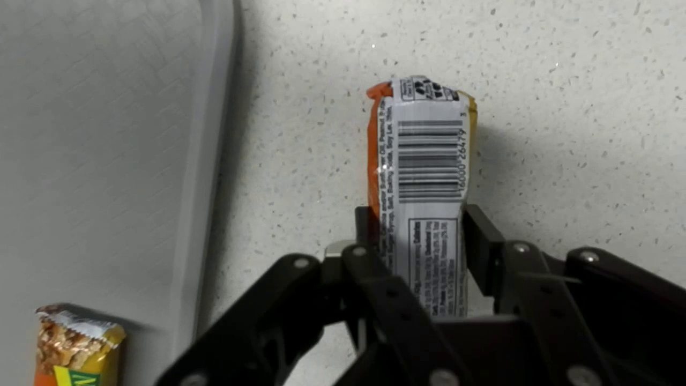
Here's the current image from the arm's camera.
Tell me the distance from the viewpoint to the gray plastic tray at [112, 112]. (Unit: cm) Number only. 20.7
